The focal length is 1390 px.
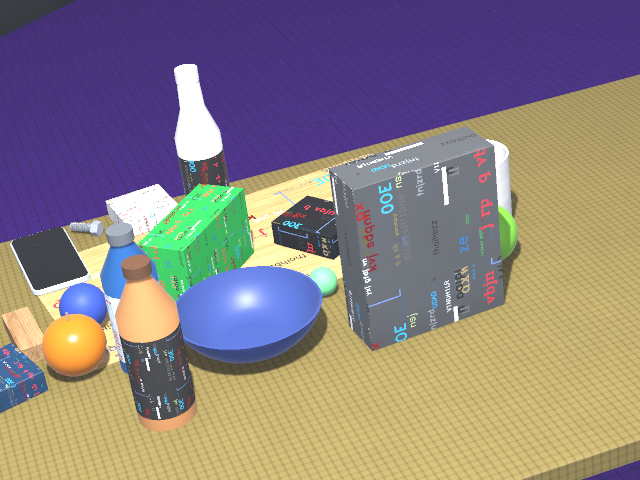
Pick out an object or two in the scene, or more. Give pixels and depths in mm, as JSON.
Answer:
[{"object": "bottle", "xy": [197, 135], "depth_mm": 1778}, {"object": "box", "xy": [418, 236], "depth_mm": 1531}]

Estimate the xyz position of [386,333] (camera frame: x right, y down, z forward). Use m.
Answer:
(0.075, 0.106, 1.569)

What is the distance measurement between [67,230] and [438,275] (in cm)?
59.9

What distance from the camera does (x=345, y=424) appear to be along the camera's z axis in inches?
57.50

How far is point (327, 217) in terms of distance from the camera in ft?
5.86

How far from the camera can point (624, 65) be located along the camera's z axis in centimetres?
408.3

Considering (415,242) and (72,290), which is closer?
(415,242)

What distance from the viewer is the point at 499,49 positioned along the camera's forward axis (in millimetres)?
4300

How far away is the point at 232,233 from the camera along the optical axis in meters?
1.74

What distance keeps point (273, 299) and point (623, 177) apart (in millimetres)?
527

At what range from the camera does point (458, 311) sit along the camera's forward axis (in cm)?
159.9

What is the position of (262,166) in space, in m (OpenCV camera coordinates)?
(-0.157, -0.201, 3.787)

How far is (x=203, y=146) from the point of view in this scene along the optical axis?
5.851 ft

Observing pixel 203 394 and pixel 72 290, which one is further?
pixel 72 290

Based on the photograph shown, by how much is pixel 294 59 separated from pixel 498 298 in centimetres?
290.1

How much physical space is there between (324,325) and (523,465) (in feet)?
1.15

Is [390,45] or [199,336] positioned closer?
[199,336]

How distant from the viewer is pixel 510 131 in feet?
6.63
